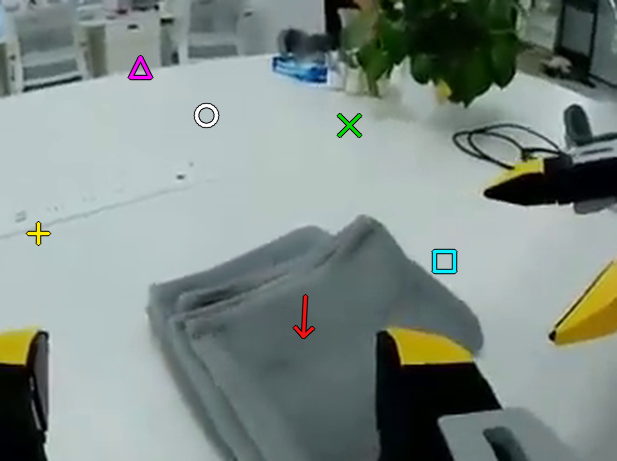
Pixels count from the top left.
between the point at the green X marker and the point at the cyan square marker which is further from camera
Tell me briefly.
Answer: The point at the green X marker is deeper.
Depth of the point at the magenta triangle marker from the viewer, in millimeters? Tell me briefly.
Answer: I'd estimate 2290 mm.
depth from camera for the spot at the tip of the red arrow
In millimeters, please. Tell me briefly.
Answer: Roughly 245 mm from the viewpoint.
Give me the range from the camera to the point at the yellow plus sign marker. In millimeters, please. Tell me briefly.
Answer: Its depth is about 325 mm.
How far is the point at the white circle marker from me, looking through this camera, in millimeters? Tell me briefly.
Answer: Maybe 634 mm.
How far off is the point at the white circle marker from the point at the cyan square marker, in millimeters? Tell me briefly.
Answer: My estimate is 476 mm.
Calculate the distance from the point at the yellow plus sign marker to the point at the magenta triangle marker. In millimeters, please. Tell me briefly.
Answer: I'd say 2439 mm.
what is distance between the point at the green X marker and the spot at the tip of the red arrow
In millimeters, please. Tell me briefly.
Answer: ~482 mm
